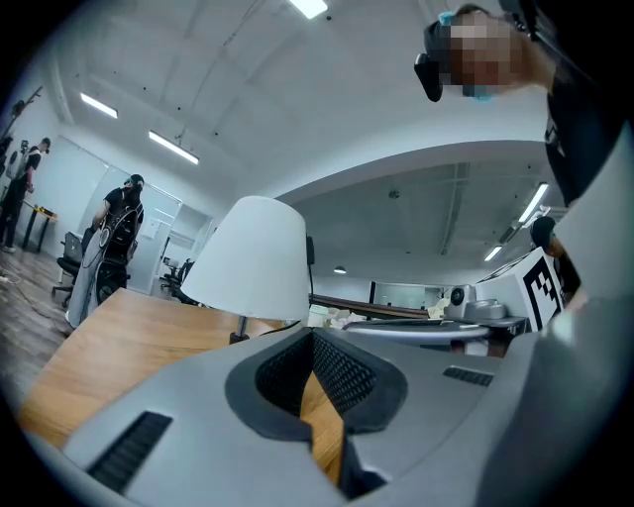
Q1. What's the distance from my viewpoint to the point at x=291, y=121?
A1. 2.08 meters

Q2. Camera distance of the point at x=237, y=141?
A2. 2.51 meters

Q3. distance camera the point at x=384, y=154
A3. 1.10 meters

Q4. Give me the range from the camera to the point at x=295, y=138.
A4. 2.40 meters

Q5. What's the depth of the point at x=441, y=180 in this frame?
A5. 2.00 meters

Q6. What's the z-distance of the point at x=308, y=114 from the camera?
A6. 1.93 meters

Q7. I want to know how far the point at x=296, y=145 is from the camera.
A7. 2.52 meters

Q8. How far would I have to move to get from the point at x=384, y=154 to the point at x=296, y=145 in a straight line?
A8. 2.13 meters

